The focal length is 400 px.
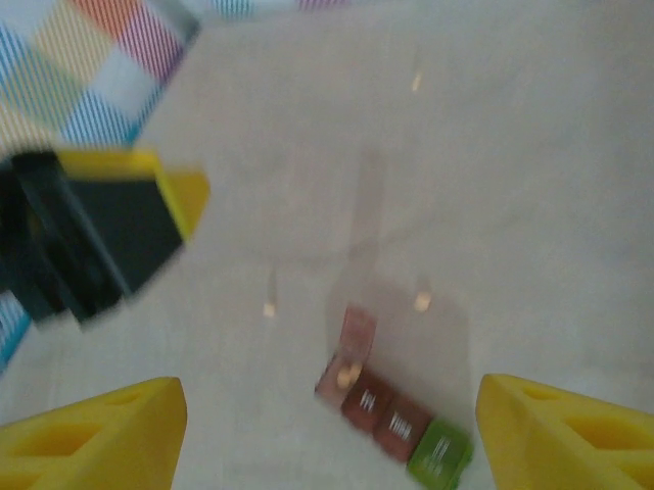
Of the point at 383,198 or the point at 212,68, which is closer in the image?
the point at 383,198

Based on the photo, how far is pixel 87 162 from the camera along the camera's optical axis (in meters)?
0.157

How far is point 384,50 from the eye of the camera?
446 millimetres

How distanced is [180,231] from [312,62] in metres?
0.391

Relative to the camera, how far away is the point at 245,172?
47.7 centimetres

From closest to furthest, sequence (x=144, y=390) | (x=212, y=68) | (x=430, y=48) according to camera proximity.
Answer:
1. (x=144, y=390)
2. (x=430, y=48)
3. (x=212, y=68)

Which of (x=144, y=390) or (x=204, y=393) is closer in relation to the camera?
(x=144, y=390)

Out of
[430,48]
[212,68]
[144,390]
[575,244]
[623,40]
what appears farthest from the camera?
[212,68]

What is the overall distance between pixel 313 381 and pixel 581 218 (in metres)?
0.238

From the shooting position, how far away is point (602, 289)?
0.856 feet

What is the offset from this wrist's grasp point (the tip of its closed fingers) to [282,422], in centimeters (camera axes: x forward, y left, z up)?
(23.8, 3.4, -11.0)

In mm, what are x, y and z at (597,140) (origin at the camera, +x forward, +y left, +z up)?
(299, -207, 80)

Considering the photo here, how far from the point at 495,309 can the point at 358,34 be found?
365 millimetres

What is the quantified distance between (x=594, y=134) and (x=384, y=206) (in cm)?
17.0

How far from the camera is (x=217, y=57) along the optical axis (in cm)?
61.7

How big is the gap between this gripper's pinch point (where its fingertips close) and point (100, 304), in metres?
0.127

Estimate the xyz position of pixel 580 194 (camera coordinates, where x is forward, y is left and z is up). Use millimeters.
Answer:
(290, -188, 38)

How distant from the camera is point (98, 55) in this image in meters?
0.626

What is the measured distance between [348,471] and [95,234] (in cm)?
24.2

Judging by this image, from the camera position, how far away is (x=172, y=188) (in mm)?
178

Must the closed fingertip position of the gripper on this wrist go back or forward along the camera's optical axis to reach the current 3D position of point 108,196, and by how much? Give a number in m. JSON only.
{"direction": "forward", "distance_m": 0.065}

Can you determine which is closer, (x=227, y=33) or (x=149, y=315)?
(x=149, y=315)

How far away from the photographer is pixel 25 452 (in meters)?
0.064

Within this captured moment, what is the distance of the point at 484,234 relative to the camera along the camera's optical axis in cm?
31.2

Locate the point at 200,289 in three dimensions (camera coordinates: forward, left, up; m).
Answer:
(0.437, 0.132, -0.047)

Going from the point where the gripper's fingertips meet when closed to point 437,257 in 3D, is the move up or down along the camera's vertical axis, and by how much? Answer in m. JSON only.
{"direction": "up", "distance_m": 0.026}

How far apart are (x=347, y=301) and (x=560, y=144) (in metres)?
0.211
